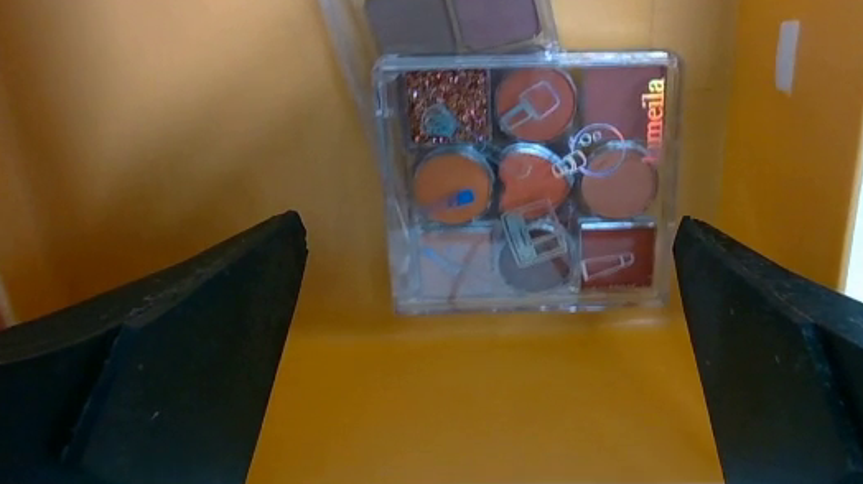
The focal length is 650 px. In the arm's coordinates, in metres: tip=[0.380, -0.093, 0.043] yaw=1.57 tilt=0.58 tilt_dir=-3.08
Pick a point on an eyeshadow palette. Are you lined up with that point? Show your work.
Eyeshadow palette: at (532, 165)
Spot straight below the gripper: (495, 197)
Offset right in the image ≈ 0.010 m
Offset up in the image ≈ 0.009 m
Image right, in the arm's axes = (cos(yaw), sin(yaw)) = (cos(1.57), sin(1.57)) = (0.001, 1.000)
Image up, in the arm's axes = (-sin(yaw), cos(yaw)) = (-1.000, 0.001)
Move = offset right × image right + offset up × image up = 0.010 × (0.001, 1.000) + 0.009 × (-1.000, 0.001) = (-0.009, 0.010) m
Goal = tip + move = (0.380, -0.093) + (-0.009, 0.010) = (0.371, -0.083) m
Distance to move = √((-0.009)² + 0.010²) = 0.013 m
Lined up (within 0.02 m)? 0.013 < 0.02, so yes
